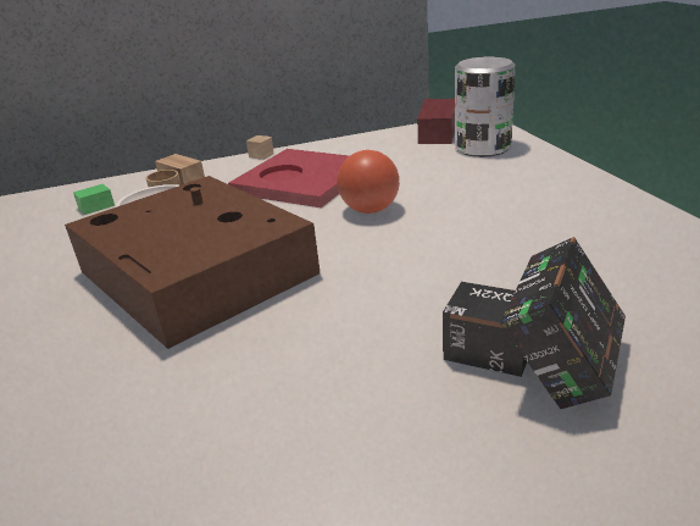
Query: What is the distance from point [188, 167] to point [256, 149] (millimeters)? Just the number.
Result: 104
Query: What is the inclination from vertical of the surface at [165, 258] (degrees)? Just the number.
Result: 90
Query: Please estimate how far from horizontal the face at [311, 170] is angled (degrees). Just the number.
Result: 0
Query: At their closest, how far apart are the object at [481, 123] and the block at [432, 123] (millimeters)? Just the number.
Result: 9
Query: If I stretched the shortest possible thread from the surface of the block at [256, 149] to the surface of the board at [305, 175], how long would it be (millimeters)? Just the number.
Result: 30
